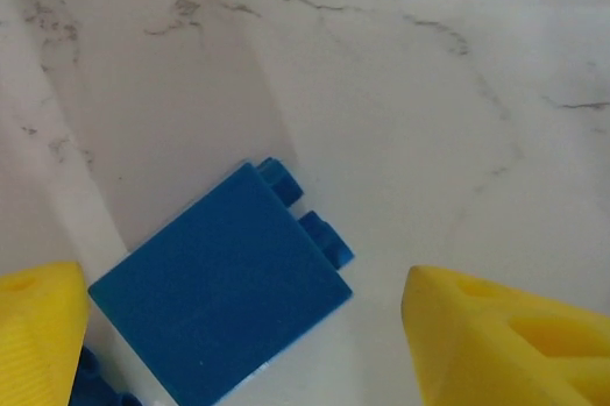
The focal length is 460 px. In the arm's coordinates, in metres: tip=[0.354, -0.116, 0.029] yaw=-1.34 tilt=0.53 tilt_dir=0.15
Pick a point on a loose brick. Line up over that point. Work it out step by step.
Loose brick: at (219, 304)
Going straight down, the gripper lands at: (245, 287)
Error right in the image ≈ -0.005 m
Error up in the image ≈ 0.001 m
Image right, in the arm's axes = (cos(yaw), sin(yaw)) = (cos(-1.34), sin(-1.34)) = (0.229, -0.973)
Image up, in the arm's axes = (-sin(yaw), cos(yaw)) = (0.973, 0.229)
Move = error right * image right + error up * image up = -0.005 * (0.229, -0.973) + 0.001 * (0.973, 0.229) = (0.000, 0.005) m
Target = tip + move = (0.354, -0.116) + (0.000, 0.005) = (0.354, -0.111) m
Distance to move = sqrt(0.000^2 + 0.005^2) = 0.005 m
Lined up to begin with (within 0.02 m)? 0.005 < 0.02, so yes
